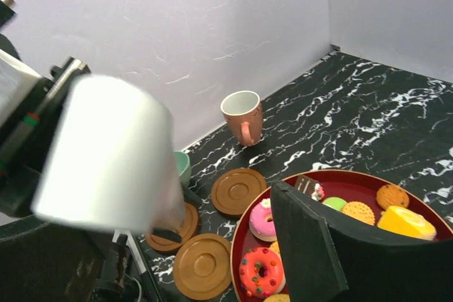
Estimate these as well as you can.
1. If the teal cup were slid to the brown saucer @ (x=201, y=265), which way would it move in the image, down or up?
(A) down
(B) up
A
2. From the camera's view, is my hand to the left of the teal cup?
(A) Yes
(B) No
B
3. Which horizontal direction does the brown cookie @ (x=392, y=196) take toward the teal cup in this image, right or left?
(A) left
(B) right
A
